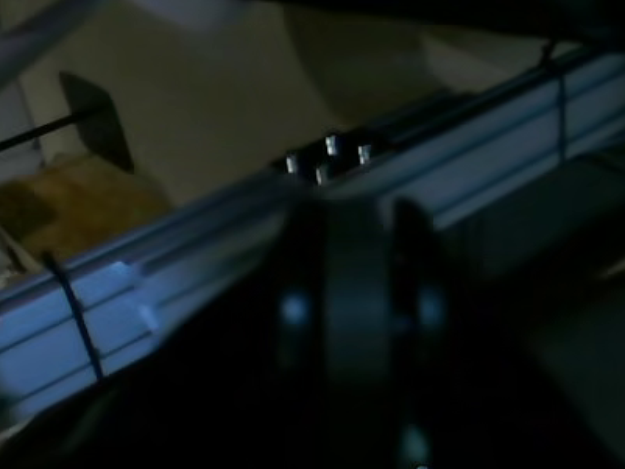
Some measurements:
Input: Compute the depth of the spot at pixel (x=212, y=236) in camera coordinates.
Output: 44.5 cm
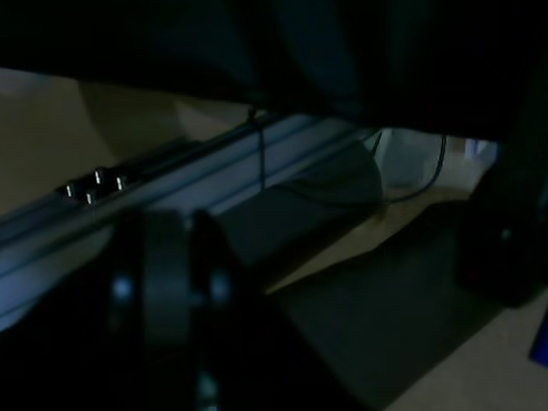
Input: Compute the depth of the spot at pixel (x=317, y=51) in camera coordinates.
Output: 21.0 cm
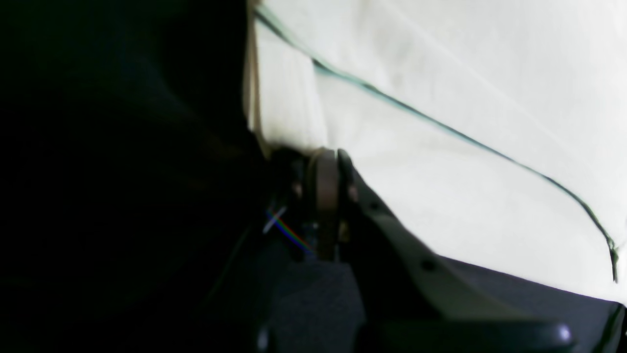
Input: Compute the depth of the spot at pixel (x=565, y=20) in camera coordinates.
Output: 18.7 cm
